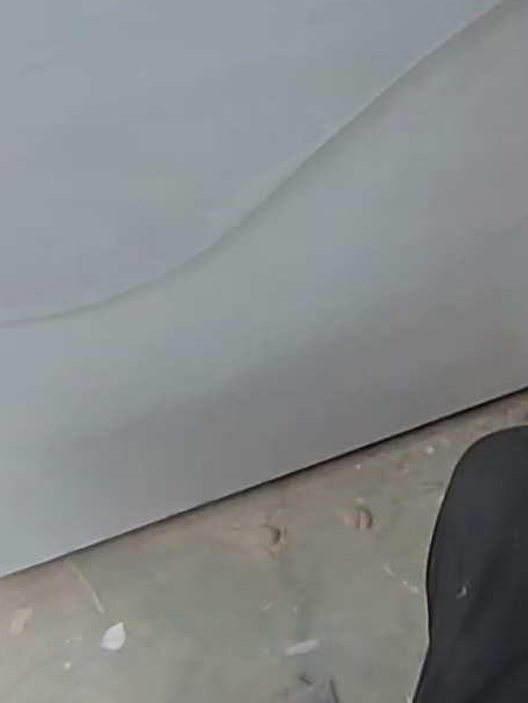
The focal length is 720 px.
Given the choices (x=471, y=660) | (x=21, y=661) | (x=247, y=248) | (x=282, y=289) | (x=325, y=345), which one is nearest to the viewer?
(x=471, y=660)

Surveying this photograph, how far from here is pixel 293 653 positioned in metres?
0.873

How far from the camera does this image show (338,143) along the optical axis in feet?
1.719

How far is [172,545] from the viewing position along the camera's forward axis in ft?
3.110

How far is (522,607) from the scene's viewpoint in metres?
0.479

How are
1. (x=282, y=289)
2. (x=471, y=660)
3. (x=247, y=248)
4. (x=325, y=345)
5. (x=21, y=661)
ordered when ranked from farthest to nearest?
(x=21, y=661), (x=325, y=345), (x=282, y=289), (x=247, y=248), (x=471, y=660)

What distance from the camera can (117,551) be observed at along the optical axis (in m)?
0.946

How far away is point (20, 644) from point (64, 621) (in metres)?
0.057

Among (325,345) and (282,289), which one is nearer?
(282,289)

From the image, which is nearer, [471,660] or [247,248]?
[471,660]

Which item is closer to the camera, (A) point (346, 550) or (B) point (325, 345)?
(B) point (325, 345)

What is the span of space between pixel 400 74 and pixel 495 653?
399mm

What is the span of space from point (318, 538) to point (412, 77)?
0.616 m

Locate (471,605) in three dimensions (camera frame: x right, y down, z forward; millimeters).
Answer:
(147, 180, 499)

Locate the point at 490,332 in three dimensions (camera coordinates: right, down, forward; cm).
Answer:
(25.4, -2.2, 78.8)

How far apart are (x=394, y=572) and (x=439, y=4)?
0.679 metres

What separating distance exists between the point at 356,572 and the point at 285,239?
0.489 meters

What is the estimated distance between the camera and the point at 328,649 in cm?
87.0

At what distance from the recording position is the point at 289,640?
0.880 meters

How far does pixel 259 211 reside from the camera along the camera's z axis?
55.6 cm

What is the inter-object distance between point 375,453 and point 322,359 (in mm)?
264

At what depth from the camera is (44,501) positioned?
0.842 m

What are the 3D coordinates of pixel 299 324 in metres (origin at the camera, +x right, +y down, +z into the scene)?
(0.037, -0.028, 0.733)
